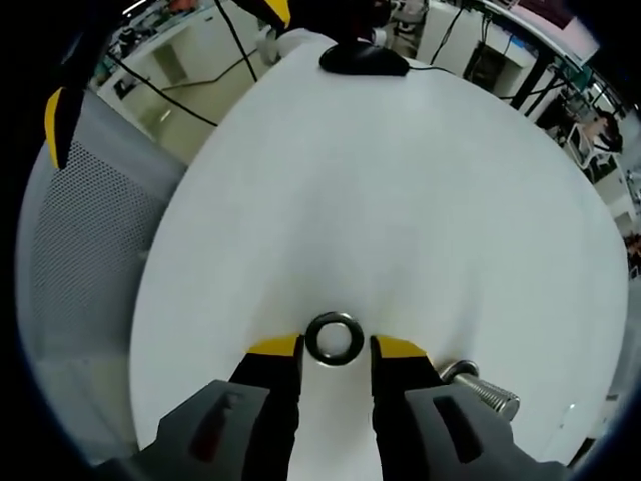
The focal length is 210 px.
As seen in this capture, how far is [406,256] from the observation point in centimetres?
13.5

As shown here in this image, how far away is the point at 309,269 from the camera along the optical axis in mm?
134

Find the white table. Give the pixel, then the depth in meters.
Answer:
[401,190], 0.147 meters

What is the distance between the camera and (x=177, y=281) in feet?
0.434

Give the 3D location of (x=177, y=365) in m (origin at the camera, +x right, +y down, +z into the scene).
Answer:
(-0.118, 0.094, 0.115)

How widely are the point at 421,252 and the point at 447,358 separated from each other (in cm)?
7.8

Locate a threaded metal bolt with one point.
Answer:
(479, 389)

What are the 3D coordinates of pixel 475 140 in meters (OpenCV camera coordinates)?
(0.153, -0.109, 0.164)

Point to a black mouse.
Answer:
(364, 58)

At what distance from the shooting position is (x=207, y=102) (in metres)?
1.293

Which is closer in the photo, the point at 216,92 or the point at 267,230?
the point at 267,230

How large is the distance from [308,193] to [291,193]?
0.012m

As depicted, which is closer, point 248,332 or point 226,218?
point 248,332

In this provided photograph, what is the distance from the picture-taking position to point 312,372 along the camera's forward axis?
0.382ft

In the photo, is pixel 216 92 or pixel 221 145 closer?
pixel 221 145

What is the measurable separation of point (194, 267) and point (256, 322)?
0.209 feet

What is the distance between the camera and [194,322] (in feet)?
0.408

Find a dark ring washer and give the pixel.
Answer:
[335, 337]

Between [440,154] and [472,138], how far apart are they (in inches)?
2.40

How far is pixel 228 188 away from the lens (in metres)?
0.151

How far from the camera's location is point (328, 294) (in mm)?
129
